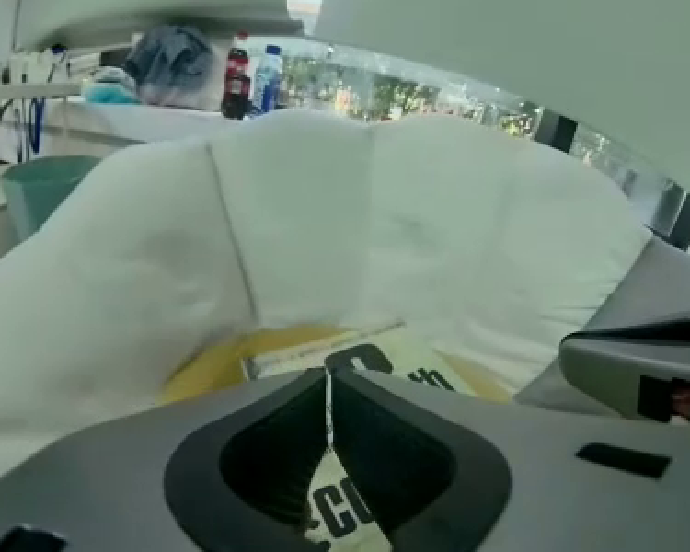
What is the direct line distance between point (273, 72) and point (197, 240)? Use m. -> 0.570 metres
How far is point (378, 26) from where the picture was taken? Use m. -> 0.564 metres
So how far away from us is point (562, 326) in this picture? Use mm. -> 301 millimetres
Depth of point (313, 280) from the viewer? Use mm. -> 350 millimetres
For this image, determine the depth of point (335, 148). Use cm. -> 36.9 centimetres
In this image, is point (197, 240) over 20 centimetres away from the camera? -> yep
